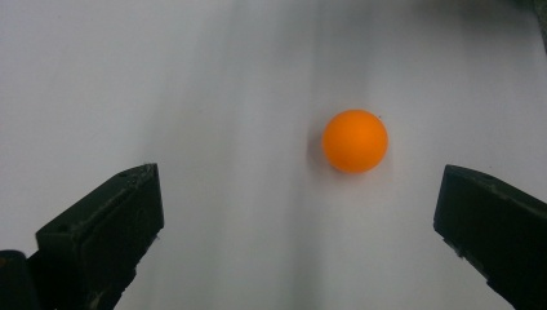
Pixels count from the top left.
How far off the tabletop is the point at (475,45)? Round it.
0.00 meters
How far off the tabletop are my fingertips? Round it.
0.08 meters
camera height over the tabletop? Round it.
0.19 meters
